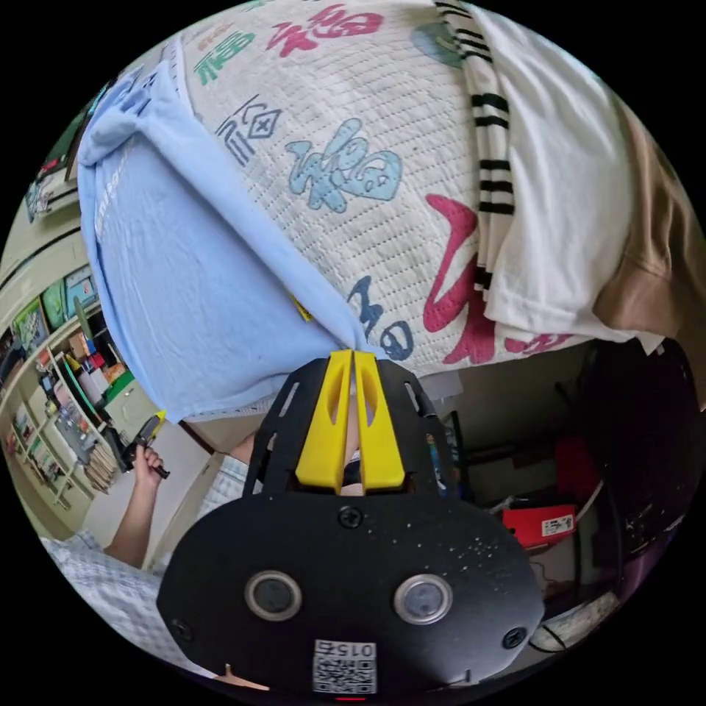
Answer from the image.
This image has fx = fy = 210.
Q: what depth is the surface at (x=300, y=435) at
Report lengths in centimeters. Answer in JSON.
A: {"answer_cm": 7.2}
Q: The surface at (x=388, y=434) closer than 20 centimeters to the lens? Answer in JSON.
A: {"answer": true}
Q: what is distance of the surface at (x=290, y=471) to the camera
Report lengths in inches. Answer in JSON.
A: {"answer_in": 2.4}
